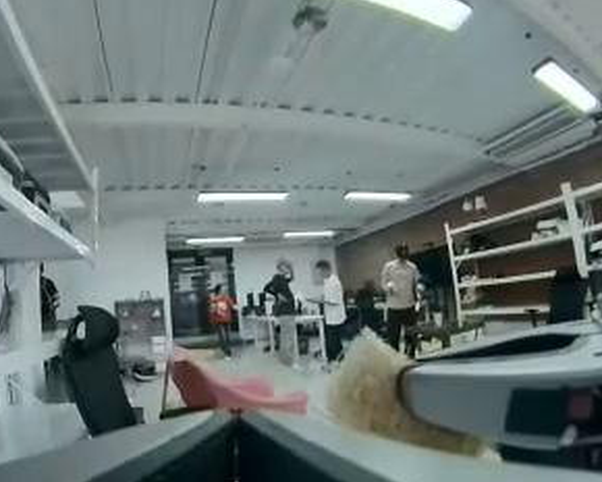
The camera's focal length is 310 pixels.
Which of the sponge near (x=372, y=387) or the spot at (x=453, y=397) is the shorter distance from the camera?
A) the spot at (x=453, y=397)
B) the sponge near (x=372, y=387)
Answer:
A)
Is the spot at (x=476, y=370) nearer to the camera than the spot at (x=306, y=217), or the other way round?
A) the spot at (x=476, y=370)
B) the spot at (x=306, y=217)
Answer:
A)
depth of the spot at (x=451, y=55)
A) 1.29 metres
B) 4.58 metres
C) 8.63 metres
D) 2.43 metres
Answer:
D)
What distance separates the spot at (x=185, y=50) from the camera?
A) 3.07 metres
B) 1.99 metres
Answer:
B)
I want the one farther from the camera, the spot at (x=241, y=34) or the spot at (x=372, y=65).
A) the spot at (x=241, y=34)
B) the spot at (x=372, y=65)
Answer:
B)
